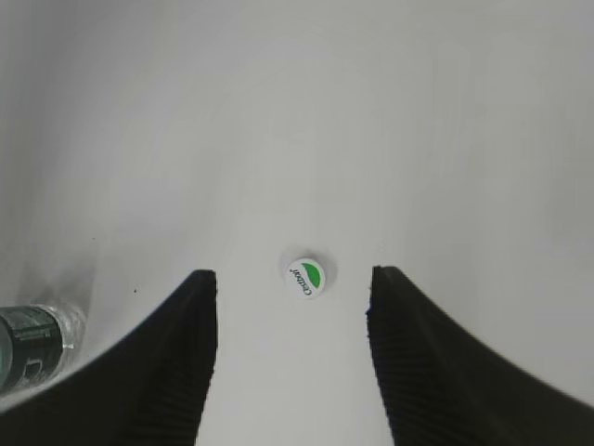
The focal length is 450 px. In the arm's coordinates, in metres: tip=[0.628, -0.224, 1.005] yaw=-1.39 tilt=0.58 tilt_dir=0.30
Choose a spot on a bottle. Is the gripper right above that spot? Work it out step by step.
Bottle: pixel (32, 345)
Where the gripper would land: (312, 282)
Gap right in the picture: about -0.178 m
Gap up in the picture: about -0.037 m
Picture right, in the arm's axes = (cos(yaw), sin(yaw)) = (cos(-1.39), sin(-1.39)) = (0.180, -0.984)
Picture up, in the arm's axes = (-sin(yaw), cos(yaw)) = (0.984, 0.180)
Move = gap right * picture right + gap up * picture up = -0.178 * (0.180, -0.984) + (-0.037) * (0.984, 0.180) = (-0.068, 0.168) m
Goal = tip + move = (0.628, -0.224) + (-0.068, 0.168) = (0.560, -0.056) m
Distance to move = sqrt((-0.068)^2 + 0.168^2) = 0.181 m
Lined up (within 0.02 m)? 0.181 >= 0.02, so no
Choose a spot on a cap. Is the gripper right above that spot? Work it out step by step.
Cap: pixel (305, 275)
Where the gripper would land: (312, 282)
Gap right in the picture: about -0.005 m
Gap up in the picture: about 0.006 m
Picture right, in the arm's axes = (cos(yaw), sin(yaw)) = (cos(-1.39), sin(-1.39)) = (0.180, -0.984)
Picture up, in the arm's axes = (-sin(yaw), cos(yaw)) = (0.984, 0.180)
Move = gap right * picture right + gap up * picture up = -0.005 * (0.180, -0.984) + 0.006 * (0.984, 0.180) = (0.005, 0.006) m
Goal = tip + move = (0.628, -0.224) + (0.005, 0.006) = (0.633, -0.218) m
Distance to move = sqrt(0.005^2 + 0.006^2) = 0.008 m
Lined up (within 0.02 m)? 0.008 < 0.02, so yes
